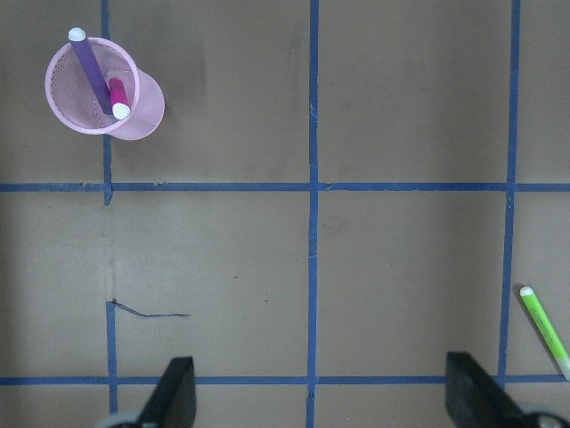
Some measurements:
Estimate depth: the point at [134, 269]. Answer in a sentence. The z-distance from the camera to the point at [134, 269] is 0.505 m.
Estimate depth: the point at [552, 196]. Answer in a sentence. The z-distance from the camera to the point at [552, 196] is 0.504 m.
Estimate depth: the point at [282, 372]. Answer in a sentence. The z-distance from the camera to the point at [282, 372] is 0.517 m.
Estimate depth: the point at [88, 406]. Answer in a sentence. The z-distance from the camera to the point at [88, 406] is 0.518 m.
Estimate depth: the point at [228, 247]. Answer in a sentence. The z-distance from the camera to the point at [228, 247] is 0.504 m.
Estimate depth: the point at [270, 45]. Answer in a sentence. The z-distance from the camera to the point at [270, 45] is 0.486 m.
